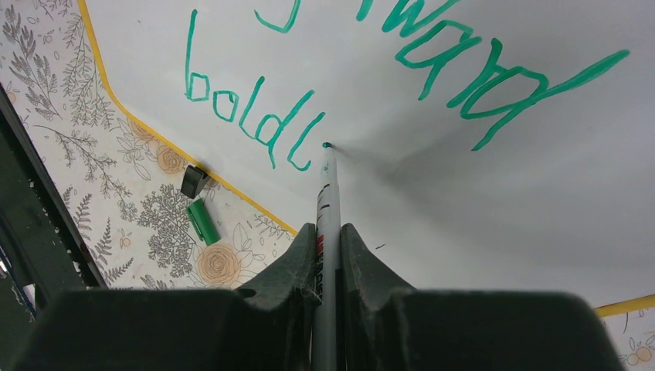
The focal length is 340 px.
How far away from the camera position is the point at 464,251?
182 millimetres

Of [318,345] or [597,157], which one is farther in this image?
[597,157]

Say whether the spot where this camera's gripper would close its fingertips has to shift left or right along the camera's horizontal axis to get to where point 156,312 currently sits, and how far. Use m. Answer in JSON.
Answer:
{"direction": "left", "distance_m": 0.016}

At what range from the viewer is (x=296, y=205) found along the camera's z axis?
0.240 metres

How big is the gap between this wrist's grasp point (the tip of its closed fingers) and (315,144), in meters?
0.060

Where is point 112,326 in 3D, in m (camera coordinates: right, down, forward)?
(-0.021, 0.013, 0.032)

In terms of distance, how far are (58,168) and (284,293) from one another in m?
0.346

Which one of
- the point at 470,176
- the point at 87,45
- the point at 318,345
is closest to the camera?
the point at 318,345

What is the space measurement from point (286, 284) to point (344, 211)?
13.7 cm

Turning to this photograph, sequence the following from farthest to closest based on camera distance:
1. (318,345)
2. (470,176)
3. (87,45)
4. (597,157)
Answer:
(87,45), (470,176), (597,157), (318,345)

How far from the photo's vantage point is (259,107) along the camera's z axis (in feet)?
0.633

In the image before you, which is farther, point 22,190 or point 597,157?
point 22,190

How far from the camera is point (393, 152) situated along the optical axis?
16.5cm

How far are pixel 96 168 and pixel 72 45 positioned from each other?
0.115m

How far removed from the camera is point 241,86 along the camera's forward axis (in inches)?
7.48

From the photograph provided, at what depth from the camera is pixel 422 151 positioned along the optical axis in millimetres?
156

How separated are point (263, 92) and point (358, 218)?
95mm

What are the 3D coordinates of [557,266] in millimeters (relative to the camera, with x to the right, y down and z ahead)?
(108, 36, 157)

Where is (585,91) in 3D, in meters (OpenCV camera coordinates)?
(0.083, -0.032, 0.108)

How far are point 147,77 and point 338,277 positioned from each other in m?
0.203

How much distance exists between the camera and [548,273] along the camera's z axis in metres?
0.162

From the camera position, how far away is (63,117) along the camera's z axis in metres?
0.309

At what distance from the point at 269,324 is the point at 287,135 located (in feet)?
0.525

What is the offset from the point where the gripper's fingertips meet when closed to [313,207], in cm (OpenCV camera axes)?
(-1.1, -0.6, 8.2)

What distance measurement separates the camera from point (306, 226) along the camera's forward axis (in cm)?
13.7

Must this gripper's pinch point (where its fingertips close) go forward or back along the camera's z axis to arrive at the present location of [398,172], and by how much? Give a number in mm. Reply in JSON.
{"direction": "forward", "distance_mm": 22}

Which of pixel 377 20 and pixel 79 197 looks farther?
pixel 79 197
